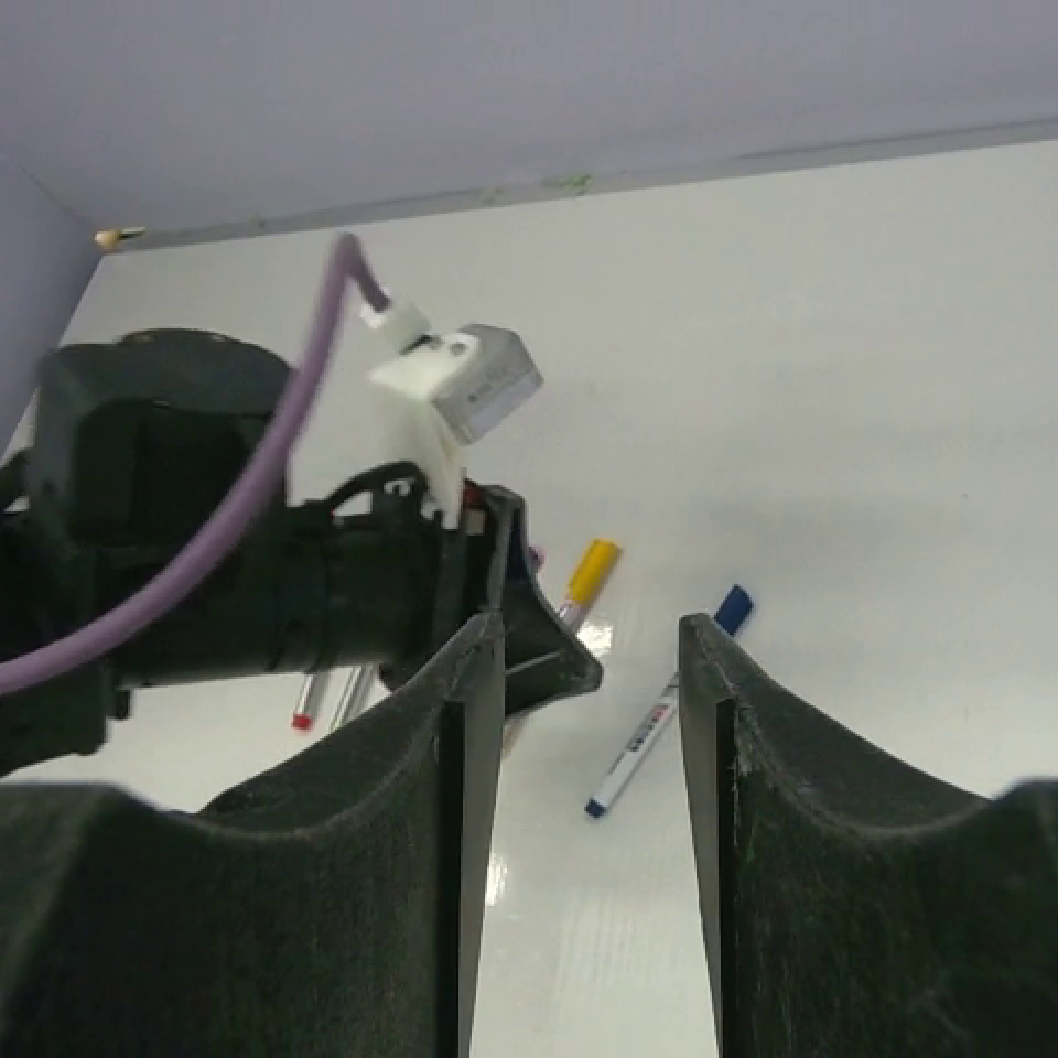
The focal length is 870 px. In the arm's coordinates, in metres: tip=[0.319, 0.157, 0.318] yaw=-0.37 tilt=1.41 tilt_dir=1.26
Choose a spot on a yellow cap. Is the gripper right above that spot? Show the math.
Yellow cap: at (594, 567)
Going straight down, the gripper lands at: (814, 869)
Error right in the image ~ -0.101 m
Error up in the image ~ 0.167 m
Image right, in the arm's axes = (cos(yaw), sin(yaw)) = (cos(-0.37), sin(-0.37)) = (0.932, -0.362)
Image up, in the arm's axes = (-sin(yaw), cos(yaw)) = (0.362, 0.932)
Move = error right * image right + error up * image up = -0.101 * (0.932, -0.362) + 0.167 * (0.362, 0.932) = (-0.034, 0.192) m
Goal = tip + move = (0.319, 0.157) + (-0.034, 0.192) = (0.285, 0.349) m
Length of the move = sqrt((-0.034)**2 + 0.192**2) = 0.195 m
Lined up (within 0.02 m)? 0.195 >= 0.02, so no
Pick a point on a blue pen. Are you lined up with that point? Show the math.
Blue pen: at (737, 607)
Going straight down, the gripper lands at: (814, 869)
Error right in the image ~ -0.021 m
Error up in the image ~ 0.130 m
Image right, in the arm's axes = (cos(yaw), sin(yaw)) = (cos(-0.37), sin(-0.37)) = (0.932, -0.362)
Image up, in the arm's axes = (-sin(yaw), cos(yaw)) = (0.362, 0.932)
Move = error right * image right + error up * image up = -0.021 * (0.932, -0.362) + 0.130 * (0.362, 0.932) = (0.027, 0.129) m
Goal = tip + move = (0.319, 0.157) + (0.027, 0.129) = (0.346, 0.286) m
Length of the move = sqrt(0.027**2 + 0.129**2) = 0.132 m
Lined up (within 0.02 m)? 0.132 >= 0.02, so no
